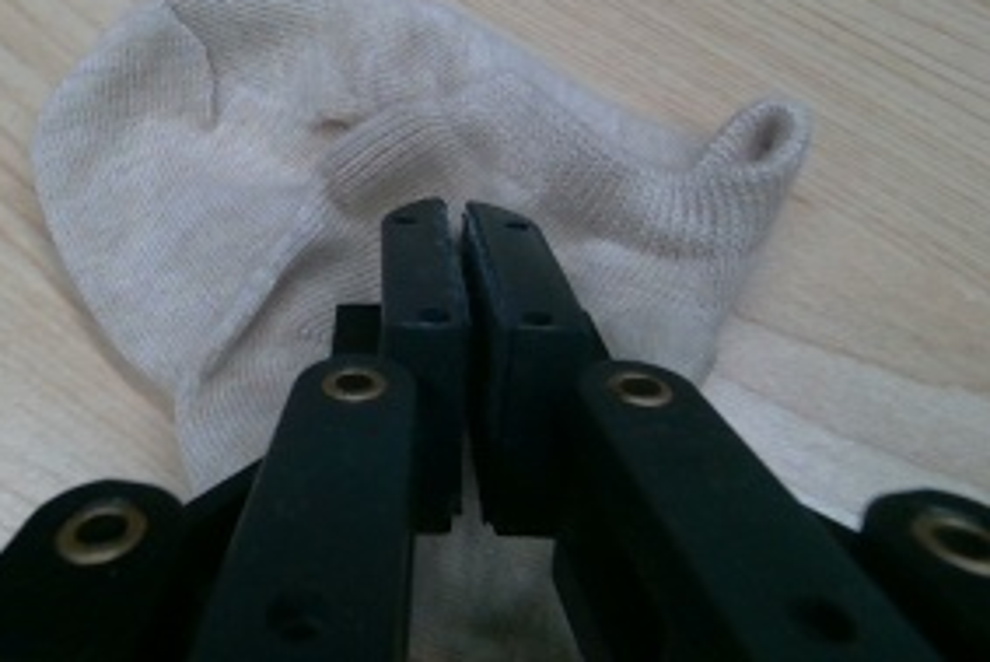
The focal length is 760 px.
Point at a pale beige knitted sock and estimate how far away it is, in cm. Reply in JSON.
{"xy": [281, 106], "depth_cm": 11.1}
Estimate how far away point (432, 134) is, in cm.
10.2
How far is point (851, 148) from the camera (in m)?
0.130
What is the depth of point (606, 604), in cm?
6.5
